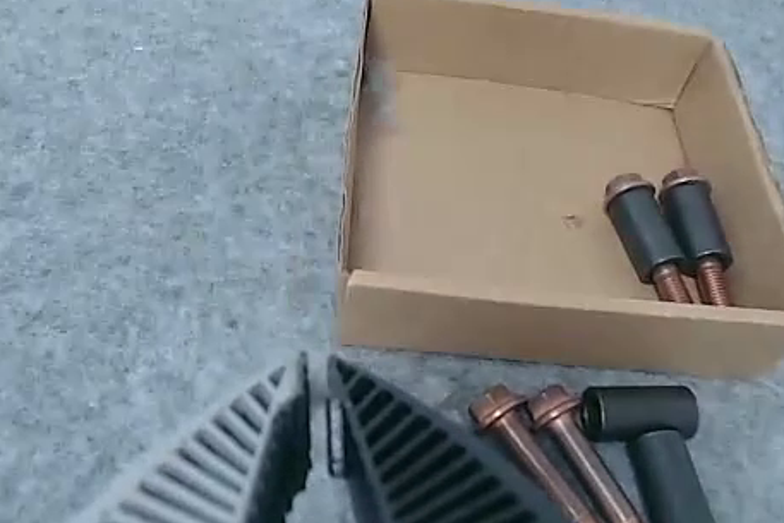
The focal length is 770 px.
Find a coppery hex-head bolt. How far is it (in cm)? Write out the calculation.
Position in the image: (654, 251)
Edges: (627, 251), (671, 231)
Size in pixels = √((671 - 627)² + (251 - 231)²) = 48 px
Actual size ≈ 1.7 cm
Distance from the camera = focal length × actual size / size in pixels = 770 × 1.7 / 48 = 27.3 cm
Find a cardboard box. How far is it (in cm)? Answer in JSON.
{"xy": [496, 110], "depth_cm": 33.8}
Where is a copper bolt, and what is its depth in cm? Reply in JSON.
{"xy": [551, 408], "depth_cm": 24.1}
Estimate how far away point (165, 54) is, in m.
0.339
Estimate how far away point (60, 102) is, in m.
0.314
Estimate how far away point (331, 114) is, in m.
0.329
